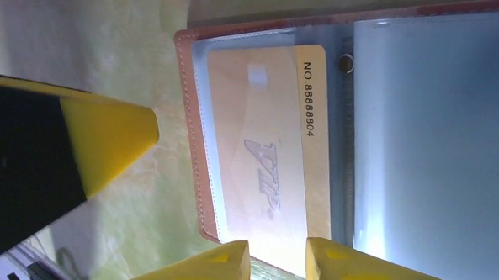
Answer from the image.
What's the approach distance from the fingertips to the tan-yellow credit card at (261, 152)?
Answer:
41 mm.
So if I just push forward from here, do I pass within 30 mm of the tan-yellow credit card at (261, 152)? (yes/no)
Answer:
Yes.
